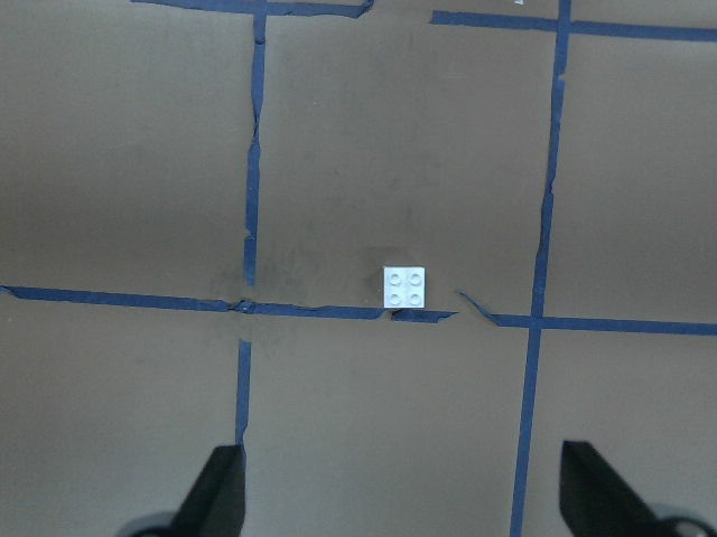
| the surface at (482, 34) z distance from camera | 41.2cm. |
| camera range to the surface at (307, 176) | 42.0cm. |
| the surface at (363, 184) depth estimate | 42.1cm. |
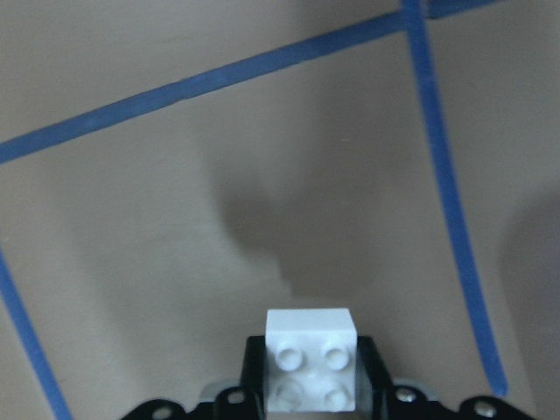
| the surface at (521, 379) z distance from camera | 22.5cm. |
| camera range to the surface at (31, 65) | 19.6cm. |
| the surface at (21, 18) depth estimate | 19.2cm. |
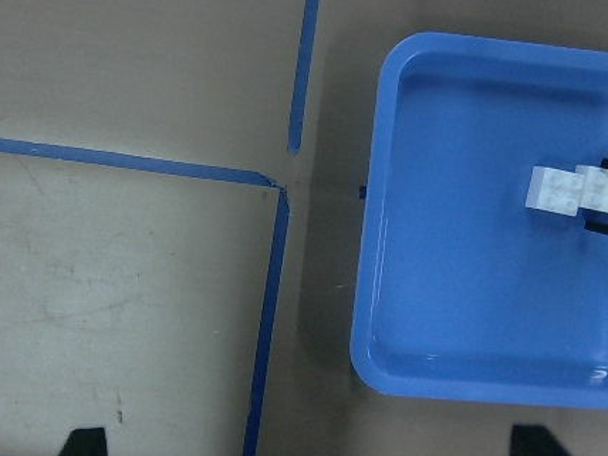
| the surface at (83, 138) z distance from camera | 46.1cm. |
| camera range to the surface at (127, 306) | 48.1cm. |
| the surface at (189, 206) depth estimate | 47.6cm. |
